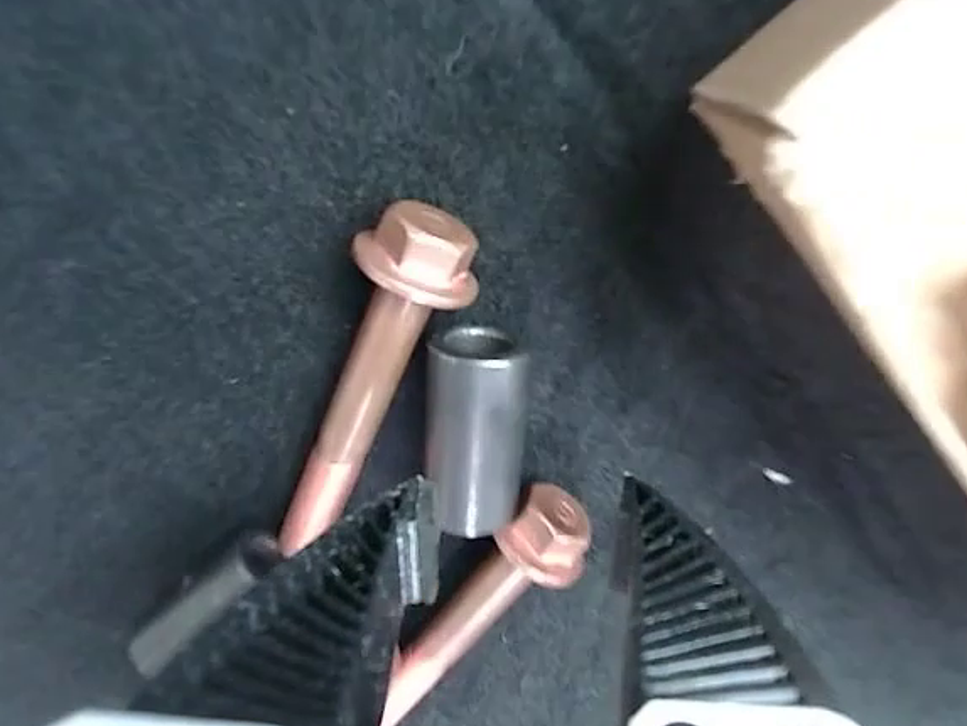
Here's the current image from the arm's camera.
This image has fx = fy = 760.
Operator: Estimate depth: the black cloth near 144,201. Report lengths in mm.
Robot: 138mm or so.
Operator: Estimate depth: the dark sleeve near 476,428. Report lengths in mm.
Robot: 139mm or so.
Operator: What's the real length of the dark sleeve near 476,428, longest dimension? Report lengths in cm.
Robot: Estimated 4.0cm.
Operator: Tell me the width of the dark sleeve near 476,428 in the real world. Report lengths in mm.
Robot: Close to 19mm.
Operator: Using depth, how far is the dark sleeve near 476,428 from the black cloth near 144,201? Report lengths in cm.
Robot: That's roughly 7.2cm.
